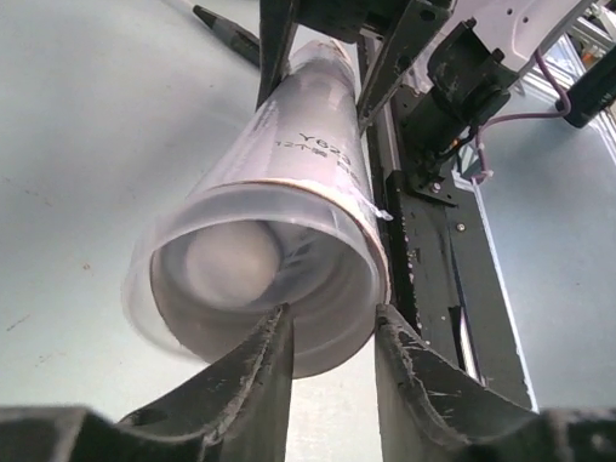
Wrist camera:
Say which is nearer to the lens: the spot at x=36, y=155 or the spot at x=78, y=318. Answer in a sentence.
Of the spot at x=36, y=155 and the spot at x=78, y=318, the camera is closer to the spot at x=78, y=318.
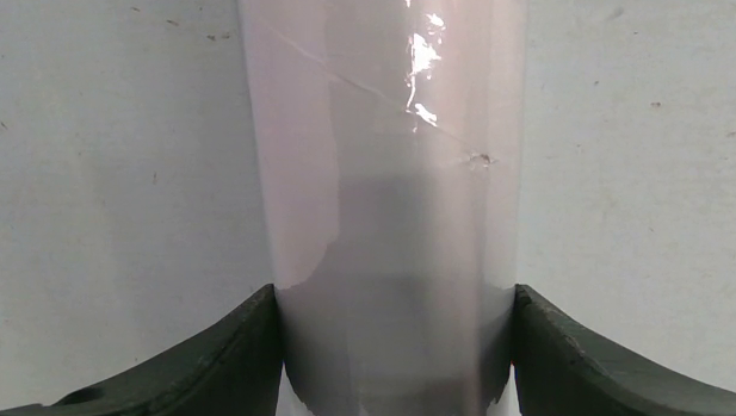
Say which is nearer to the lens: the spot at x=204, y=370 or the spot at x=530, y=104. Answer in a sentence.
Of the spot at x=204, y=370 and the spot at x=530, y=104, the camera is closer to the spot at x=204, y=370.
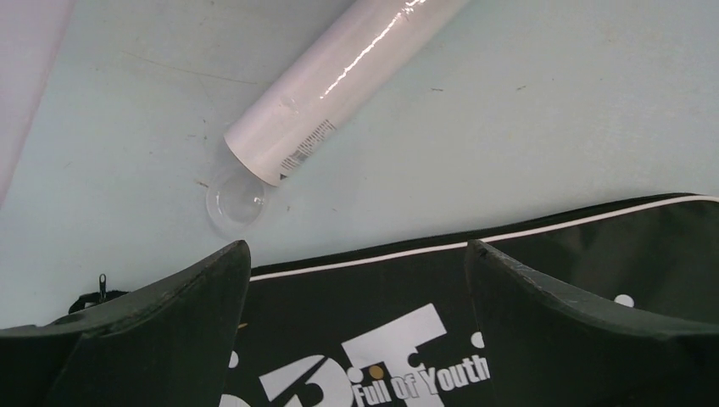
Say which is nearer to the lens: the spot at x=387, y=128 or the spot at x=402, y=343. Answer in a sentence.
Of the spot at x=387, y=128 and the spot at x=402, y=343, the camera is closer to the spot at x=402, y=343.
